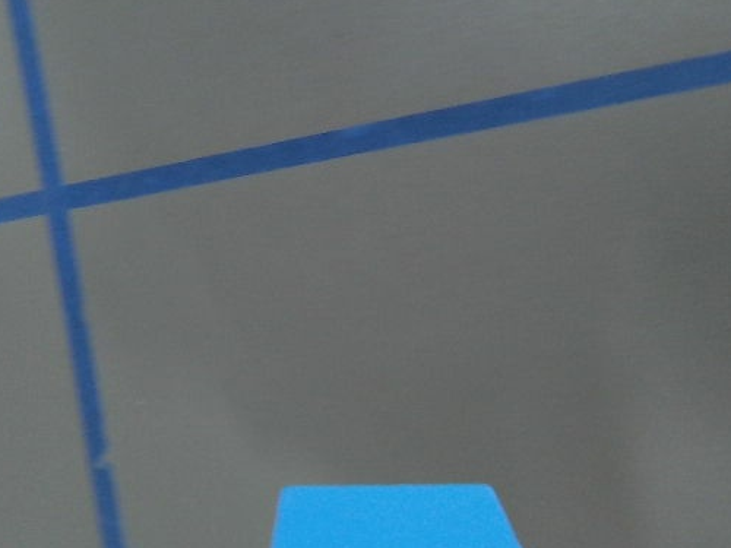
what is distance of the point at [380, 57] to the camera
In m, please. Answer: 0.238 m.
Camera-to-point at [342, 480] range (m)? Answer: 0.242 m.
is the camera less than 0.5 m away from the point at [104, 136] Answer: Yep.
What distance is the point at [28, 122] from the camera at (m)? Answer: 0.264 m.
Range to the point at [458, 310] (m)? Answer: 0.234 m.
